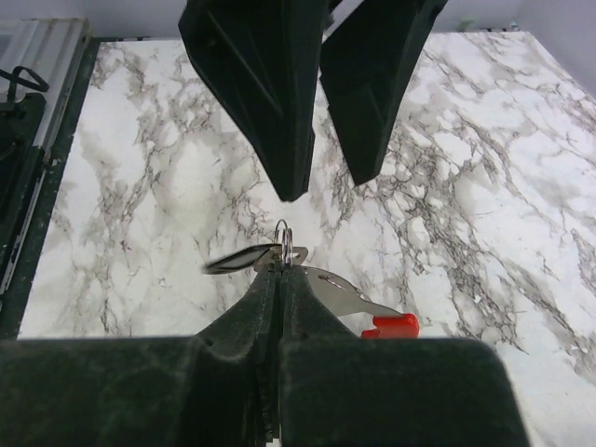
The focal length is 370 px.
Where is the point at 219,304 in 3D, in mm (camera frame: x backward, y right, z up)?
(-321, -72, -69)

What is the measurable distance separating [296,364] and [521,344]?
1.161ft

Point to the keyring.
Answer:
[286, 233]

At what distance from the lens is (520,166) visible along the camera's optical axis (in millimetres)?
439

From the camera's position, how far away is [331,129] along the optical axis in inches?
17.95

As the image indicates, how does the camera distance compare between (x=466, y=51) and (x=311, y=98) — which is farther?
(x=466, y=51)

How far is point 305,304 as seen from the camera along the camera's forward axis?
9.7 cm

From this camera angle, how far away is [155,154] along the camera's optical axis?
16.47 inches

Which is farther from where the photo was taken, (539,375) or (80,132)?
(80,132)

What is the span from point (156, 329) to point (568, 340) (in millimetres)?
358

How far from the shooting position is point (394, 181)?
0.413 m

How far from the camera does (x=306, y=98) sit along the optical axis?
135 mm

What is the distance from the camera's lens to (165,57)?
0.528m

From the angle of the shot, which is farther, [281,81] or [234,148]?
[234,148]

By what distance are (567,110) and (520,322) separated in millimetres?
356

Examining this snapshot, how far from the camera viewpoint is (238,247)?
0.354m

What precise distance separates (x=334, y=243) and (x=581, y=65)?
51.7 centimetres

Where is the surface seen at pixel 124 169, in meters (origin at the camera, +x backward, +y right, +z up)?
(-0.402, -0.196, 0.062)
